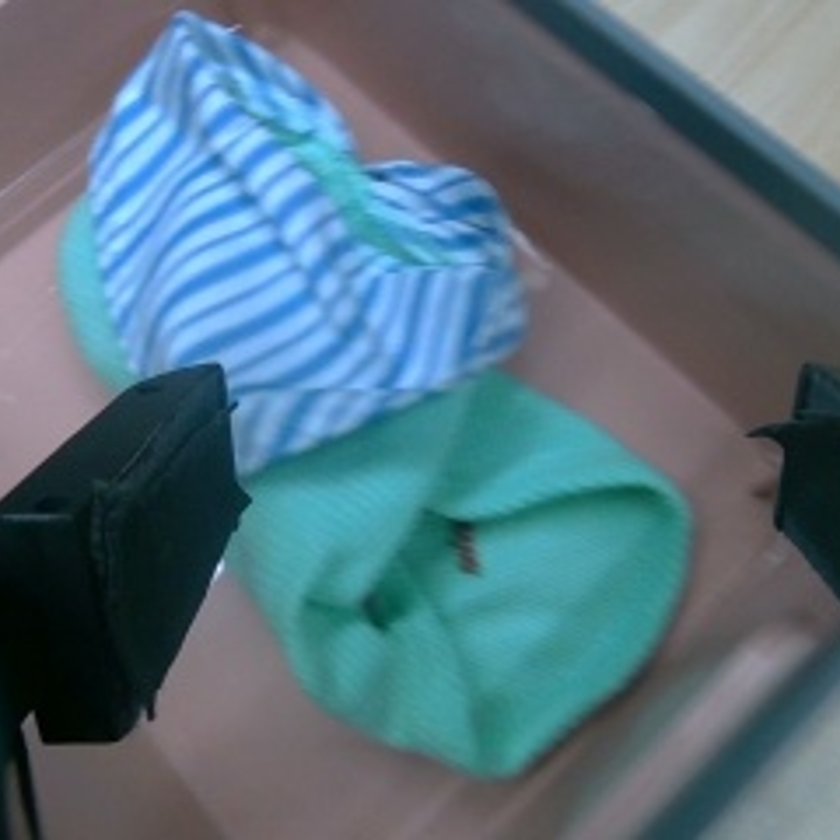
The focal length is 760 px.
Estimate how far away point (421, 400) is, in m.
0.186
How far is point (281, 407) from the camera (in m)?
0.177
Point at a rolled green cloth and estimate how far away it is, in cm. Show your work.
Pixel: (484, 579)
Edge pixels: (320, 697), (593, 425)
Span in pixels = √((593 - 320)² + (697 - 425)²) = 385 px
Real span ≈ 10.0 cm
Distance from the camera = focal length · real span / span in pixels = 760 · 10.0 / 385 = 19.7 cm
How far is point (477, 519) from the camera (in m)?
0.207
